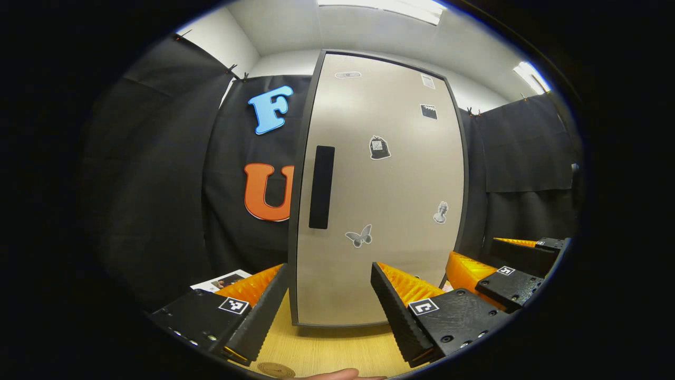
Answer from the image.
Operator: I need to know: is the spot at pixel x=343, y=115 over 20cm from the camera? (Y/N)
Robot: Y.
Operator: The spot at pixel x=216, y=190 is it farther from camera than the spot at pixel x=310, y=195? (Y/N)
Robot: Y.
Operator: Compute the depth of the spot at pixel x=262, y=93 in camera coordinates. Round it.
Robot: 74cm.
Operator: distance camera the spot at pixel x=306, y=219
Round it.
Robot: 27cm.
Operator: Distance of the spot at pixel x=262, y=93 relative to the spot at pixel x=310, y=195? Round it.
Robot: 88cm.
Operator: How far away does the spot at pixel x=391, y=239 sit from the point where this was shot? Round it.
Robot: 27cm.
